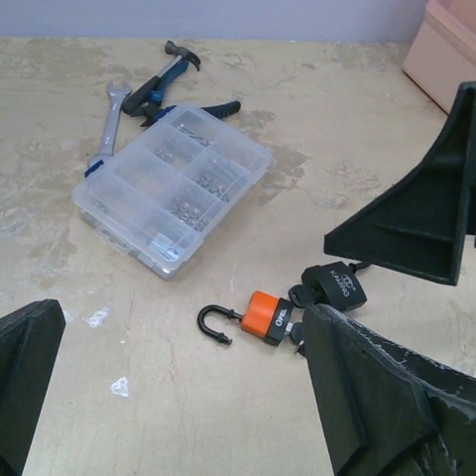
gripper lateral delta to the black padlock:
13.7 cm right
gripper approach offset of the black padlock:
17.4 cm
